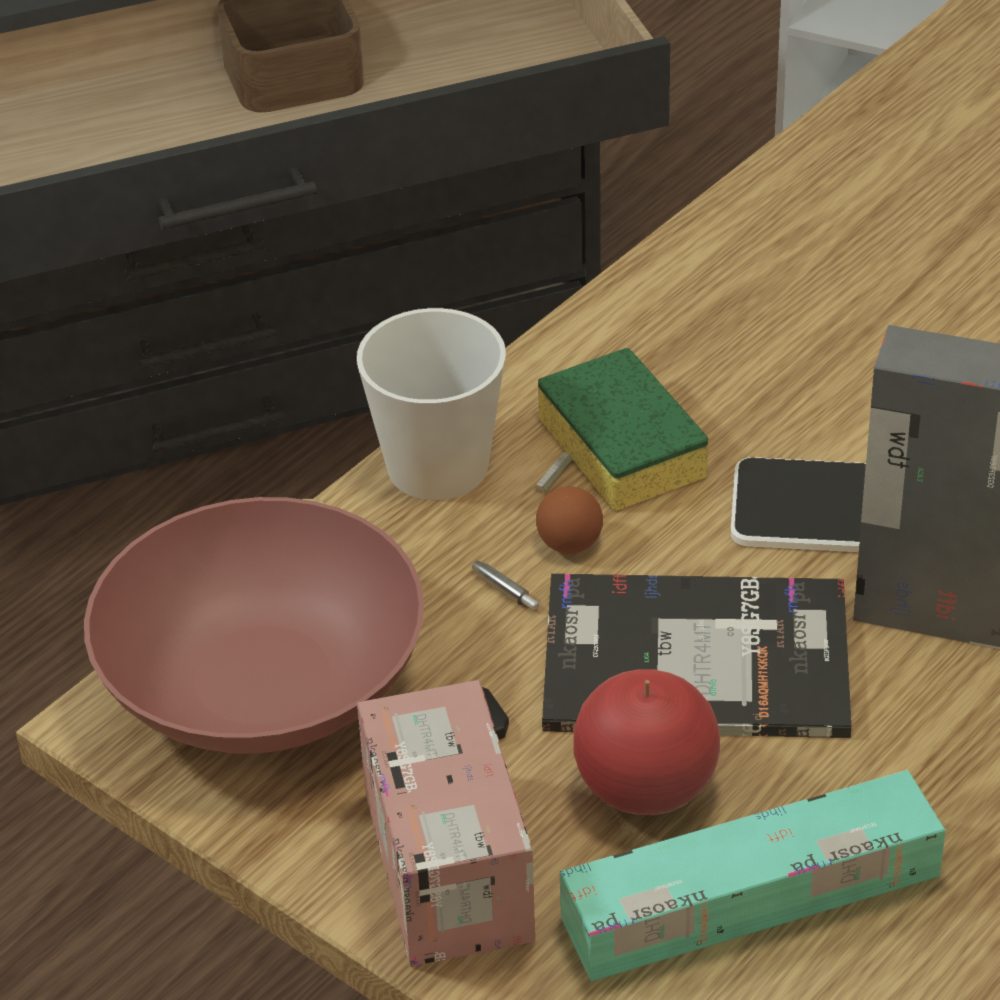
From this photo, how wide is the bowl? Roughly 0.19 m.
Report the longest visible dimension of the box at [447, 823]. Roughly 0.14 m.
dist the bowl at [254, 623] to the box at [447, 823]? Roughly 0.25 m.
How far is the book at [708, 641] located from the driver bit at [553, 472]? Roughly 0.17 m.
